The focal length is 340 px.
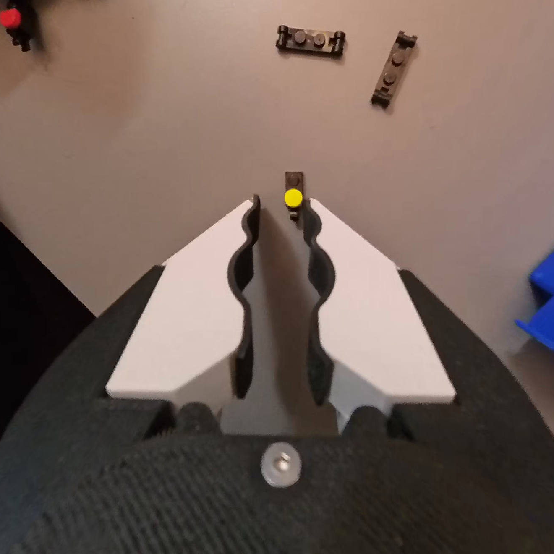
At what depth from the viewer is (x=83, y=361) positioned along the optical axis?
7.2 cm

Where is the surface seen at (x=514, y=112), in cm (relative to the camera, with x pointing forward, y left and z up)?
(12.8, -9.8, 6.8)

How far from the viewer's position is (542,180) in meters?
0.134

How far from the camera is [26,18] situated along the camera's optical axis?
0.144m

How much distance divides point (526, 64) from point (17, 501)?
0.634 ft

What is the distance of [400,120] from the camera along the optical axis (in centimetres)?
13.6

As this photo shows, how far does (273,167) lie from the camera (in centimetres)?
15.0

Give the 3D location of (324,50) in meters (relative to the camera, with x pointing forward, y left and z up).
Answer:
(0.131, -0.020, 0.097)

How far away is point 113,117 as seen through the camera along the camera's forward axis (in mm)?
156

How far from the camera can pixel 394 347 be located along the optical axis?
7.4 centimetres

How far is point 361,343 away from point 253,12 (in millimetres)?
145

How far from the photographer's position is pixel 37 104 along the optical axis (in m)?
0.160

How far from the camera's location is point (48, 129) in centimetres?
16.2

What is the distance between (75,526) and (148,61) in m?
0.167

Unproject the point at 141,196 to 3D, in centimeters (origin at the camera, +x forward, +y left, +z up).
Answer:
(16.4, 6.7, 4.1)

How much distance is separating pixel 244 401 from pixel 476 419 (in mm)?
139
